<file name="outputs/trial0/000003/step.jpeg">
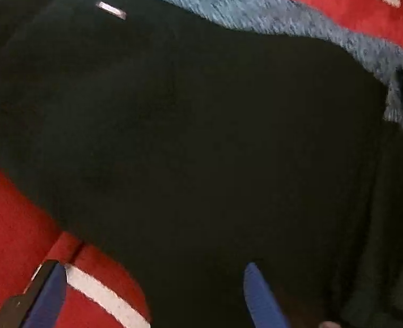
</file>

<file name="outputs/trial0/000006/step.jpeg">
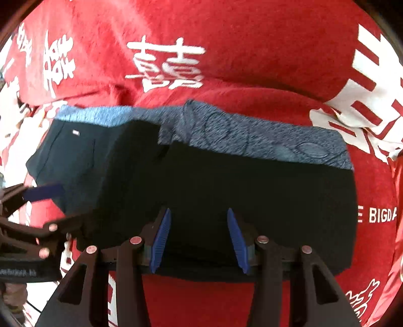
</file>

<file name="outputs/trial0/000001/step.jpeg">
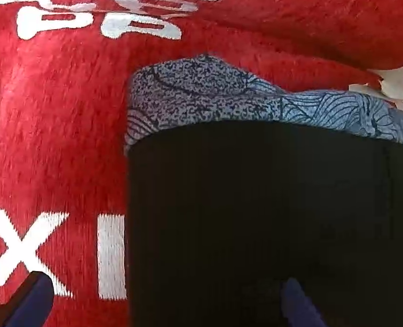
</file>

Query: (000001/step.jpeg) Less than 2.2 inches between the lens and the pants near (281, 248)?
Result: Nope.
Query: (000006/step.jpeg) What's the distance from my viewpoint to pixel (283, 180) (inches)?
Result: It's about 4.6 inches away.
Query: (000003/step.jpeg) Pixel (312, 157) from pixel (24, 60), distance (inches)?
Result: I get 7.4 inches.
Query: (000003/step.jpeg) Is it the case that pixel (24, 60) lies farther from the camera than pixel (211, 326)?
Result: Yep.
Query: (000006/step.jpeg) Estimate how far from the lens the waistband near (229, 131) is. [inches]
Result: Looks like 5.3 inches.
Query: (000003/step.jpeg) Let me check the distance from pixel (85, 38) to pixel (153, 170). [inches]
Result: Approximately 3.9 inches.
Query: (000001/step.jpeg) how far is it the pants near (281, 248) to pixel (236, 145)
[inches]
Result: Around 2.0 inches.
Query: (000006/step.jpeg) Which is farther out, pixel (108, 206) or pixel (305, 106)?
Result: That would be pixel (305, 106).
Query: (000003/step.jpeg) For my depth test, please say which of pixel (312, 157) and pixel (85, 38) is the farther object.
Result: Pixel (85, 38) is the farther one.
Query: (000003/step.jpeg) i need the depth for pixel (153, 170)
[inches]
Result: Roughly 7.0 inches from the viewpoint.
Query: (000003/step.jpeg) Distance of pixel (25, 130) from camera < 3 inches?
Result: Nope.
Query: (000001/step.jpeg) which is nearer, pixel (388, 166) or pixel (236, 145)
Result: Should be pixel (236, 145).
